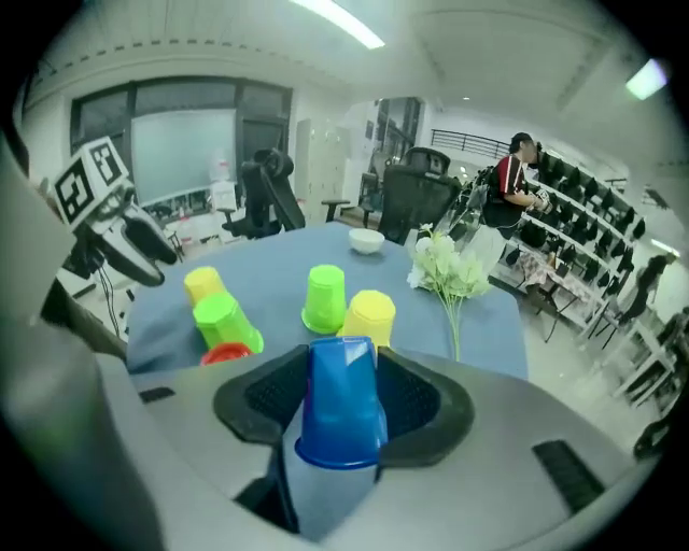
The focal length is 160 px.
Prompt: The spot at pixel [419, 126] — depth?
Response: It's about 4.53 m away.

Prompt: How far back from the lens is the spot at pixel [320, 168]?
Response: Maybe 2.64 m.

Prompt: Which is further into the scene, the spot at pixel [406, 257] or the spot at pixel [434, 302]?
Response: It would be the spot at pixel [406, 257].

